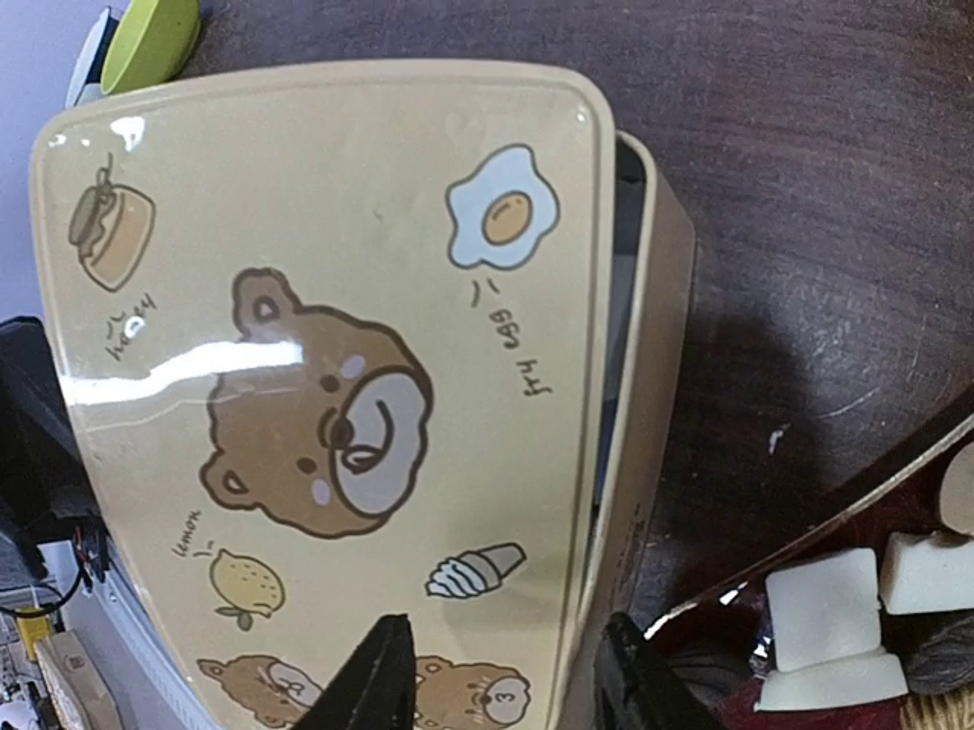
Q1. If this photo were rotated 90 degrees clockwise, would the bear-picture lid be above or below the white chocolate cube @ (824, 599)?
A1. above

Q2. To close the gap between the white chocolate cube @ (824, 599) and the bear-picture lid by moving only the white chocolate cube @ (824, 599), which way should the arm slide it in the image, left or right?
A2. left

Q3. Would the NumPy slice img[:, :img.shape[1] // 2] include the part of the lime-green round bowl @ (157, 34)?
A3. yes

